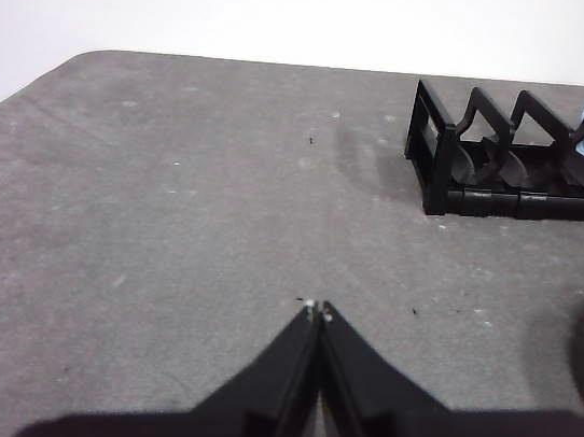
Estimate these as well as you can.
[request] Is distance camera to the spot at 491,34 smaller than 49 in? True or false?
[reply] true
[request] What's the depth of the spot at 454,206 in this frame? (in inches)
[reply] about 15.7 in
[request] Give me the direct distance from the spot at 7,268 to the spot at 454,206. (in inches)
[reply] about 12.8 in
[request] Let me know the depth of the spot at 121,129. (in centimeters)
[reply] about 50.7 cm
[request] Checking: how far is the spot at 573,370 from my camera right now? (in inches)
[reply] about 10.7 in
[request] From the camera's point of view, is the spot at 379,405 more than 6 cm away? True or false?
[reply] true
